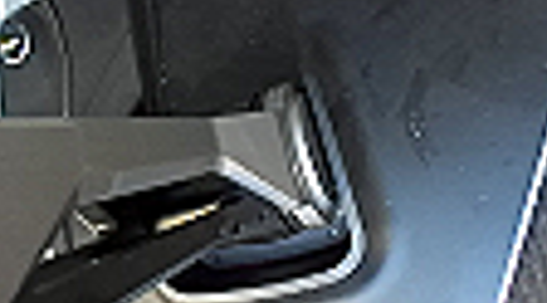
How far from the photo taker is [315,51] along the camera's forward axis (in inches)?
16.13

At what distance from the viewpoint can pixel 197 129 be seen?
23.0 centimetres

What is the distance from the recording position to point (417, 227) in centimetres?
37.4

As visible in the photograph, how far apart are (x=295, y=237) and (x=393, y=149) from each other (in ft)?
0.437

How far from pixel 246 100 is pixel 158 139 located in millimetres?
263

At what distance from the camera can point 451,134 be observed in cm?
36.8

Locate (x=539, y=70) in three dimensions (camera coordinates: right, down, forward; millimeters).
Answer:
(213, -65, 349)

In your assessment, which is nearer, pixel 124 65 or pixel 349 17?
pixel 349 17

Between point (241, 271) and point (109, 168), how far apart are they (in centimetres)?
30.3

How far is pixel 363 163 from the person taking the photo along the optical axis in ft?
1.278

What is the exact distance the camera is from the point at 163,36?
1.657ft

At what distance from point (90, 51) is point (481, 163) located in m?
0.438

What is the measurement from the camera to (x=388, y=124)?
1.261 ft

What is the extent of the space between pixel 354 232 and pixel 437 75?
0.153 meters

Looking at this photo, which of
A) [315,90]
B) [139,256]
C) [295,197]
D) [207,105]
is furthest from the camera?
[207,105]

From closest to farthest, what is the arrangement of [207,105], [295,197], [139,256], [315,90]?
[139,256] < [295,197] < [315,90] < [207,105]

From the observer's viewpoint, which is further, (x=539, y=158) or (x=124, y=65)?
(x=124, y=65)

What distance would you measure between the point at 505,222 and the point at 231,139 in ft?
0.785

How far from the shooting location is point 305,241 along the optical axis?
43.2 cm

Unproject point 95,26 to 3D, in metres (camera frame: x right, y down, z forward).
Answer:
(-0.217, -0.152, 0.501)

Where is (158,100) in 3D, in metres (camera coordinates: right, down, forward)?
(-0.133, -0.060, 0.487)

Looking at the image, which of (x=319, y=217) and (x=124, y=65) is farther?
(x=124, y=65)

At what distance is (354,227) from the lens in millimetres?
364
